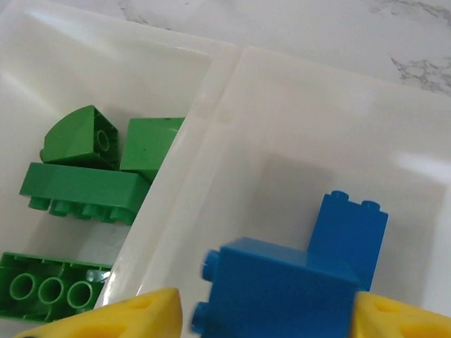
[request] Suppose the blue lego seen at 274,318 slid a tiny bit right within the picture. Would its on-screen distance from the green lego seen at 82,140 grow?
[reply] Yes.
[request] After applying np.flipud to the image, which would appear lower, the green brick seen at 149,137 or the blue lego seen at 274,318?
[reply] The green brick.
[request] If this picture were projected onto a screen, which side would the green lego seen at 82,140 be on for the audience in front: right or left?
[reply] Left.
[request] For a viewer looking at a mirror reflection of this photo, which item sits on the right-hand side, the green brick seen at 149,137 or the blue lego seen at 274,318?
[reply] The green brick.
